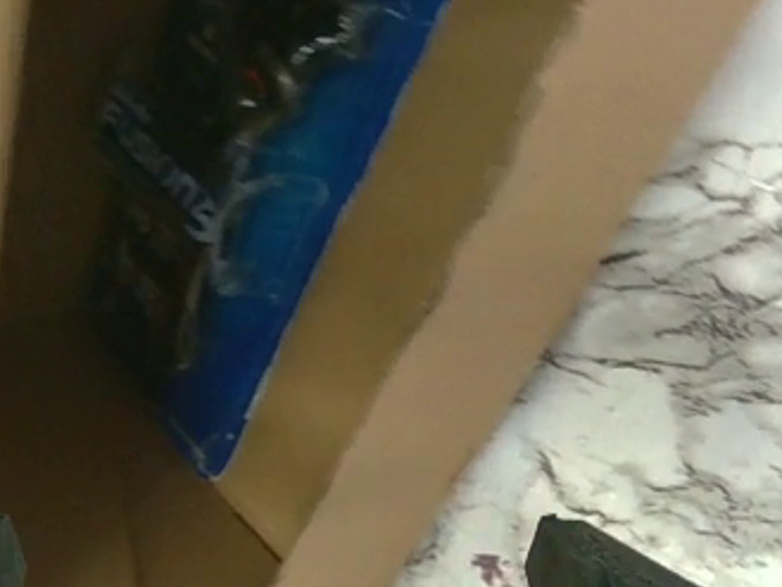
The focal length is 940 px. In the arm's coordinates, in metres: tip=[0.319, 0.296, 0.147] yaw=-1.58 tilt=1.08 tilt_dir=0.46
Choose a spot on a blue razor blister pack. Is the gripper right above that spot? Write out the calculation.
Blue razor blister pack: pixel (281, 86)
Where the gripper would land: (603, 507)
Error right in the picture: about -0.046 m
Error up in the picture: about 0.105 m
Picture right, in the arm's axes = (cos(yaw), sin(yaw)) = (cos(-1.58), sin(-1.58)) = (-0.009, -1.000)
Picture up, in the arm's axes = (-sin(yaw), cos(yaw)) = (1.000, -0.009)
Move = error right * picture right + error up * picture up = -0.046 * (-0.009, -1.000) + 0.105 * (1.000, -0.009) = (0.105, 0.045) m
New position = tip + move = (0.319, 0.296) + (0.105, 0.045) = (0.424, 0.341) m
Distance to move = sqrt(0.105^2 + 0.045^2) = 0.114 m
Lined up (within 0.02 m)? 0.114 >= 0.02, so no
